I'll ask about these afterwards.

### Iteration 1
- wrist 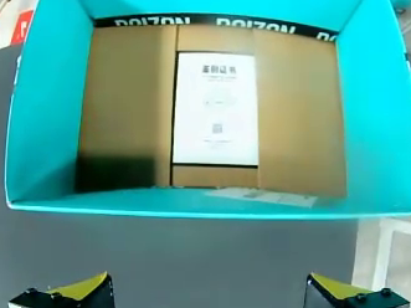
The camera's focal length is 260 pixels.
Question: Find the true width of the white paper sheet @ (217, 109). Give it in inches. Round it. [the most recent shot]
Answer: 4 in


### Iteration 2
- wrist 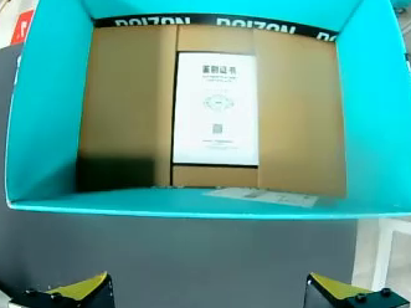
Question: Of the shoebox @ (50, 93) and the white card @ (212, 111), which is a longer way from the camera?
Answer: the white card

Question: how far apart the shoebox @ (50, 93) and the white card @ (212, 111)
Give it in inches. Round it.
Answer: 8 in

